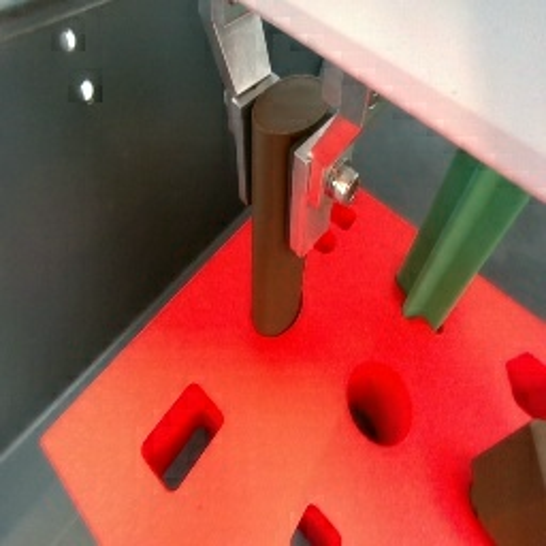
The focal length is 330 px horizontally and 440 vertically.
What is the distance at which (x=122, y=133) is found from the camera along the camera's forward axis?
7.89 inches

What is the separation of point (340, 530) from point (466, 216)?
12.2 cm

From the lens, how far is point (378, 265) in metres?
0.220

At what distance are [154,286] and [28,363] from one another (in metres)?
0.084

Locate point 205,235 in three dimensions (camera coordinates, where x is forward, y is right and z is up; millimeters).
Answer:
(274, -50, 23)

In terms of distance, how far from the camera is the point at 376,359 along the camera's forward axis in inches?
7.54

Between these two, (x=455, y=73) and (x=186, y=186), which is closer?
(x=455, y=73)

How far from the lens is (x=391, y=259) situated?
224 millimetres

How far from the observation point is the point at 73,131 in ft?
0.588

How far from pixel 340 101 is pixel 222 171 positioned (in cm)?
18.1

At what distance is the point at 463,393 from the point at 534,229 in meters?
0.148

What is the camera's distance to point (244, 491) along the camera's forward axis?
0.149 meters

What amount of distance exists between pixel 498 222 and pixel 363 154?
17.8 cm

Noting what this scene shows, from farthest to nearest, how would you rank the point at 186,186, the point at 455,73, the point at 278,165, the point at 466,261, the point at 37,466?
the point at 186,186 → the point at 37,466 → the point at 466,261 → the point at 278,165 → the point at 455,73

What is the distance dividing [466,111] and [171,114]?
197mm

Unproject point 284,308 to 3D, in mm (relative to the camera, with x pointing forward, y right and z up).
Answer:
(179, 10, -14)

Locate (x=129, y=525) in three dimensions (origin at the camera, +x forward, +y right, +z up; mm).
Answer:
(139, -58, -80)

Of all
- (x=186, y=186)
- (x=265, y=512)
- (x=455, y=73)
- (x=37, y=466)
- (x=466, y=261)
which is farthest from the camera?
(x=186, y=186)

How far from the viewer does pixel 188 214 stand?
25.6 cm

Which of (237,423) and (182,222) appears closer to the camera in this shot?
(237,423)

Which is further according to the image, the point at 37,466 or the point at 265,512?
the point at 37,466

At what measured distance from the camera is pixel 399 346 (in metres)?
0.194

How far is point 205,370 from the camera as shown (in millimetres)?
176
